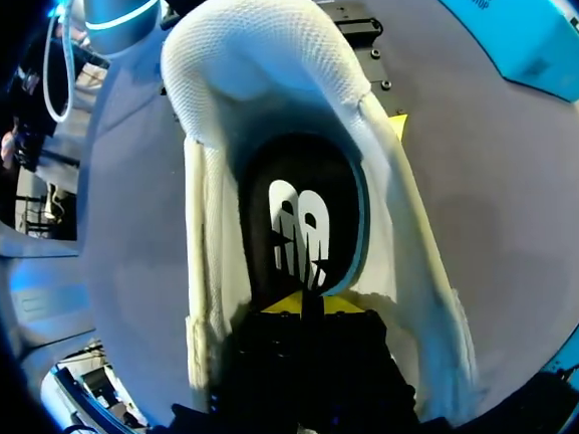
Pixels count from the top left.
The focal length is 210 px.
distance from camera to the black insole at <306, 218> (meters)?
About 0.117 meters
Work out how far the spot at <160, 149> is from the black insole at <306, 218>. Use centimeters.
About 16.6 centimeters
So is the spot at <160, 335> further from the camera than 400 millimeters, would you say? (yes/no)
No
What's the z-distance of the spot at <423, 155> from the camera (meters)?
About 0.125 meters
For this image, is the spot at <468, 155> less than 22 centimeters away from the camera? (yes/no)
Yes
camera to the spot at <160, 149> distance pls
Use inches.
About 6.9 inches
